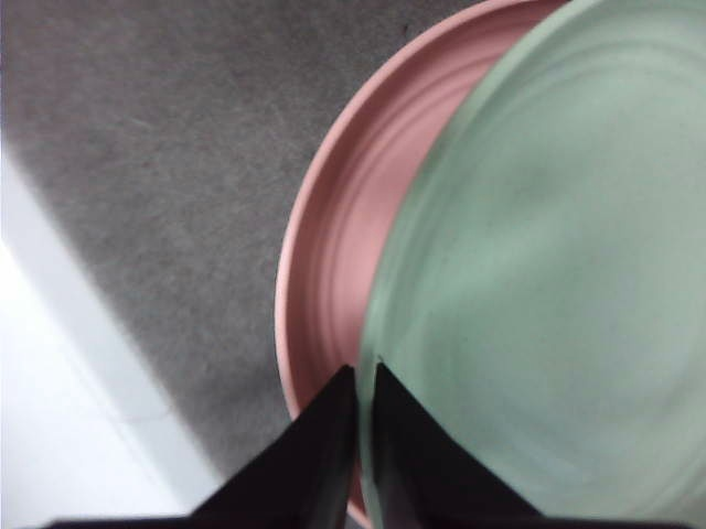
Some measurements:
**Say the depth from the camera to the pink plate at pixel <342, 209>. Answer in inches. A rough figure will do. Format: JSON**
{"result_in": 7}

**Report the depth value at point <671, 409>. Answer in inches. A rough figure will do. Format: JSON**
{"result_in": 6}

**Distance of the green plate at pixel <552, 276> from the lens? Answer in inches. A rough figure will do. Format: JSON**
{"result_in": 5}

